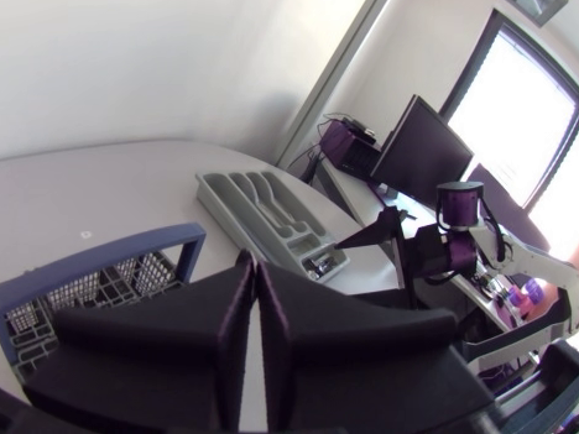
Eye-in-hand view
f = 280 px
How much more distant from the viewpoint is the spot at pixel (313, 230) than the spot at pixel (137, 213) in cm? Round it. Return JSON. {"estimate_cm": 28}
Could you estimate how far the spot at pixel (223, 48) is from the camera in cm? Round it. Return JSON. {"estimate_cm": 71}
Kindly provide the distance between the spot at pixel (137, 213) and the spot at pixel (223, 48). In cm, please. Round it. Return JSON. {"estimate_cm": 55}
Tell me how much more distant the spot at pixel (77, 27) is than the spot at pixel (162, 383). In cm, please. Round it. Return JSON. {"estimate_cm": 30}
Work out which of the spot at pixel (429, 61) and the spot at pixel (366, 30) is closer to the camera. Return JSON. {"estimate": "spot at pixel (366, 30)"}
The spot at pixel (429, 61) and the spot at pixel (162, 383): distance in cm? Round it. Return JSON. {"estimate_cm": 245}
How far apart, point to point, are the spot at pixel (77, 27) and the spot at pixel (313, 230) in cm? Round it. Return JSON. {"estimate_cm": 76}
